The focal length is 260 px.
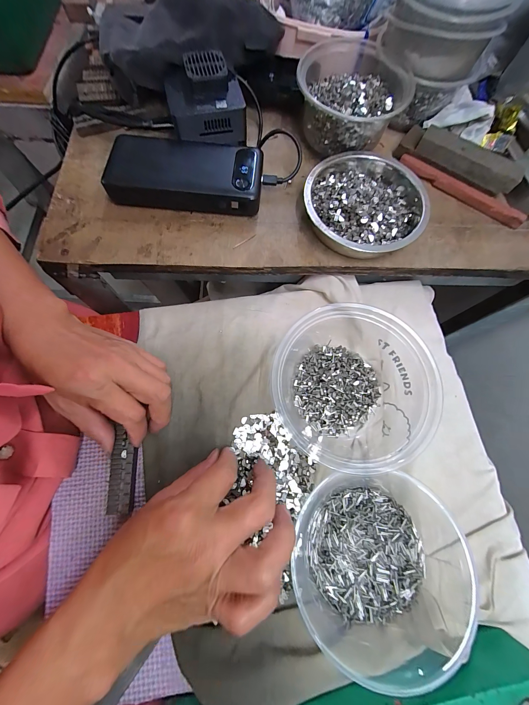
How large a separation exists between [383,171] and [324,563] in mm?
381

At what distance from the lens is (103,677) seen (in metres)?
0.143

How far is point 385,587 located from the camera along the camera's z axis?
0.656 ft

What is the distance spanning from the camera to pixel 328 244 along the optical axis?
0.271m

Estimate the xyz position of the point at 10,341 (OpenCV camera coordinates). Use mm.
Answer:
(-189, -8, 197)

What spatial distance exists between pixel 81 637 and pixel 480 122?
52.7 centimetres

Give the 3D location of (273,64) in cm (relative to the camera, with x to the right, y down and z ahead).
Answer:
(1.1, -34.7, 31.9)

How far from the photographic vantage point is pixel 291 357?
267 mm

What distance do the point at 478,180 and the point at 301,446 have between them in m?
0.340

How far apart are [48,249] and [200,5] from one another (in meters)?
0.294

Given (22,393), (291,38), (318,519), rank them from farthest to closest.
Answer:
1. (291,38)
2. (318,519)
3. (22,393)

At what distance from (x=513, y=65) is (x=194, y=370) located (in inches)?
18.79

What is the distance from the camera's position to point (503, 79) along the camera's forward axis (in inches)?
11.83

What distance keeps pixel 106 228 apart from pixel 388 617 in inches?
16.55

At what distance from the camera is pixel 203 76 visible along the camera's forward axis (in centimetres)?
26.5

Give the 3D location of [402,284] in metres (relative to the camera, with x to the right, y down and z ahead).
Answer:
(0.165, -0.081, 0.315)

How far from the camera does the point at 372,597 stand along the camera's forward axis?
19.7 cm

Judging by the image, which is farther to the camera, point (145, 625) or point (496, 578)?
point (496, 578)

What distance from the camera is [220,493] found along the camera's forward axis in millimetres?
176

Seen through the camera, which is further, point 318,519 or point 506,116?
point 506,116

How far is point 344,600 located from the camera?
0.195 meters

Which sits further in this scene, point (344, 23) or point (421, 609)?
point (344, 23)

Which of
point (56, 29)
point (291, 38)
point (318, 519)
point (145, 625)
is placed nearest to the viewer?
point (145, 625)
